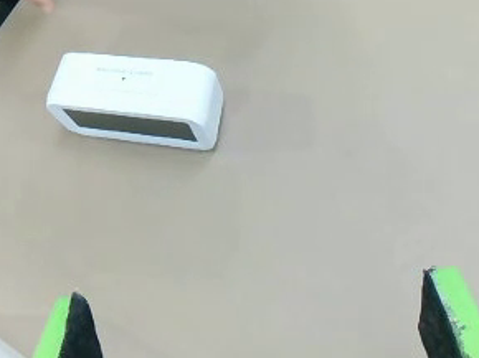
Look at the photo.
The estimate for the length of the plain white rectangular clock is 14.0 cm.
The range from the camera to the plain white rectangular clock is 45.0 cm.
